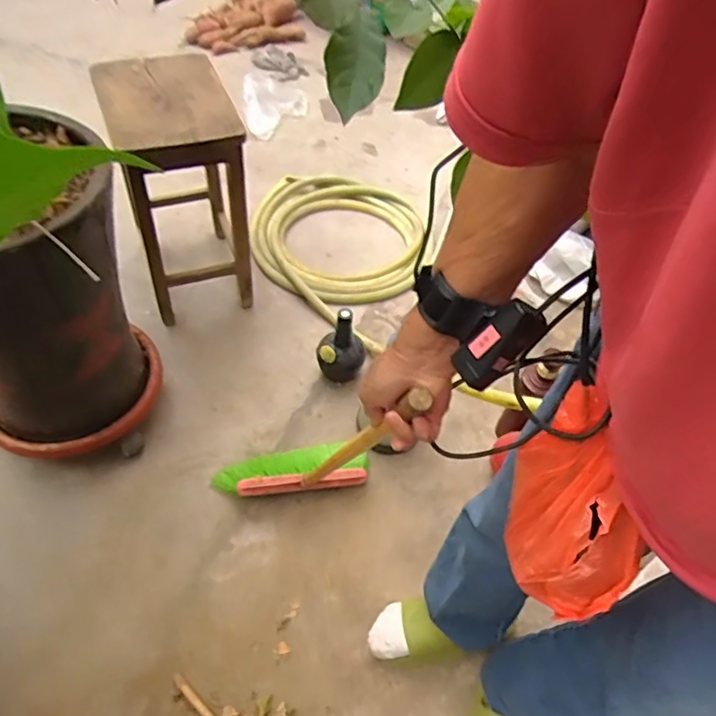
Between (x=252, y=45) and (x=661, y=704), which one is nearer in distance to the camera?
(x=661, y=704)

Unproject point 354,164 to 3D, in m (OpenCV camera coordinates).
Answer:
(-0.011, -0.613, 1.911)

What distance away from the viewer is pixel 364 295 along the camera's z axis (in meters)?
1.446

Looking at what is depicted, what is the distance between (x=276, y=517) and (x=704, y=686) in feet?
2.389

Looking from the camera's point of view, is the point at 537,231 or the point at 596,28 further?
the point at 537,231

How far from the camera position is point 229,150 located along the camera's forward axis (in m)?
1.112

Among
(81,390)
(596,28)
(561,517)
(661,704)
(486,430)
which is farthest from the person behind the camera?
(486,430)

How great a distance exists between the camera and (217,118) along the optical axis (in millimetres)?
1149

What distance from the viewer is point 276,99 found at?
2.013m

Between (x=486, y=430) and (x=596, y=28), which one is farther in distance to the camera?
(x=486, y=430)

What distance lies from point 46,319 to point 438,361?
2.294 ft

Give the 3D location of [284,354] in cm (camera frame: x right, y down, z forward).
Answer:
(-17.0, -0.6, 135.0)

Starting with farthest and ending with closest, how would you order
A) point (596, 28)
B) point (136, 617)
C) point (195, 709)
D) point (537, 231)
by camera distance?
point (136, 617), point (195, 709), point (537, 231), point (596, 28)

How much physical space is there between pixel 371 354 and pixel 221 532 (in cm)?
49.9

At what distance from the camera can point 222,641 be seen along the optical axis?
0.923 metres

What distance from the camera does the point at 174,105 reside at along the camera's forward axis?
114.8cm

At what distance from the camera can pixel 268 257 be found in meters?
1.529

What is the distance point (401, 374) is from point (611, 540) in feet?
0.672

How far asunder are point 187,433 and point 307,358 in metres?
0.323

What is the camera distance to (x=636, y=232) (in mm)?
259

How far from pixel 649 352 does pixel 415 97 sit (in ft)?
0.874

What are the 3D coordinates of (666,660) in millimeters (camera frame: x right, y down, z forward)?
(280, 275, 510)

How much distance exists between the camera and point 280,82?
2.080 metres
